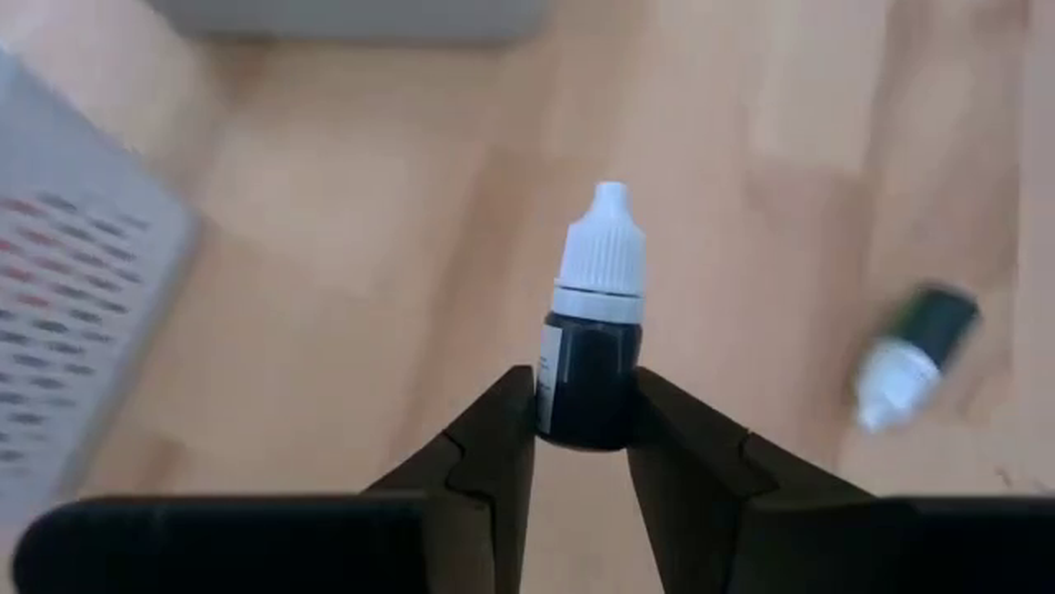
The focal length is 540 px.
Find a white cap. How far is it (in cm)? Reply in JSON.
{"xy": [599, 294], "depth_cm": 9.4}
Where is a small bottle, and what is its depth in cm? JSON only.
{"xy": [587, 396], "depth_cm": 9.4}
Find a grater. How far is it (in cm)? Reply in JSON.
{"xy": [96, 230], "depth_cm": 16.2}
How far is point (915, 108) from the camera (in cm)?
19.8
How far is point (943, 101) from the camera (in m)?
0.197
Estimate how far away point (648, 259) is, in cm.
18.8
